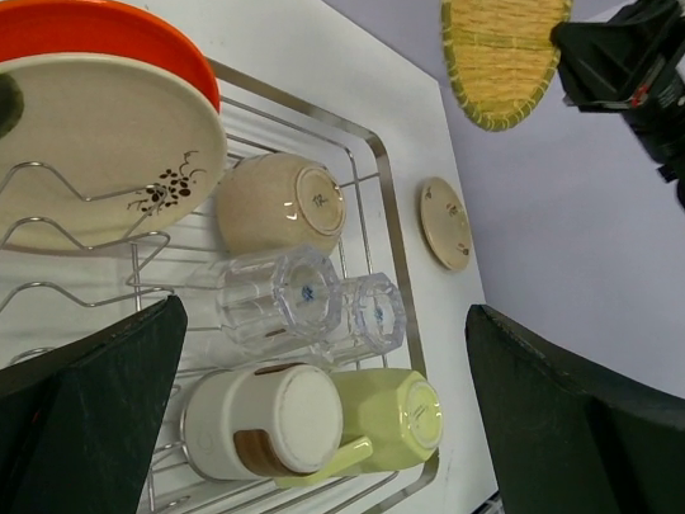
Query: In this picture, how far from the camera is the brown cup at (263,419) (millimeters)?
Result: Depth: 292 mm.
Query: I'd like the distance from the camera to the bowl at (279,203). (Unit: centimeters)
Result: It's 38 cm away.
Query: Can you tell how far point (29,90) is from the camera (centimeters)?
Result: Maybe 22 cm.
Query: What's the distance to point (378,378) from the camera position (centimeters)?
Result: It's about 37 cm away.
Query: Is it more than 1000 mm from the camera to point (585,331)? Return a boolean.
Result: false
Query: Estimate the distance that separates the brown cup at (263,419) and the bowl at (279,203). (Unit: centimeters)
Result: approx 16 cm
